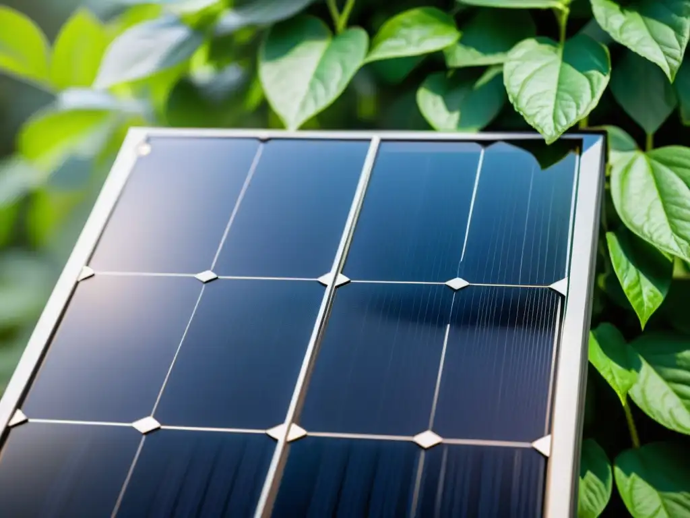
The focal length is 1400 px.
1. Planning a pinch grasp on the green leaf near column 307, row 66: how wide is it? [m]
0.087 metres.
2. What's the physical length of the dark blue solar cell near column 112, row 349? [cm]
15.0 centimetres.
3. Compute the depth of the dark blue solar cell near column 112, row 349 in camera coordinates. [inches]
42.6 inches.
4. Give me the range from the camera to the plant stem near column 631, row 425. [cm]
117.2 centimetres.
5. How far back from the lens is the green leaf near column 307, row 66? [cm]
129.2 centimetres.
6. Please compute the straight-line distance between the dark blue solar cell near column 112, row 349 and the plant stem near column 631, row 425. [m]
0.434 metres.
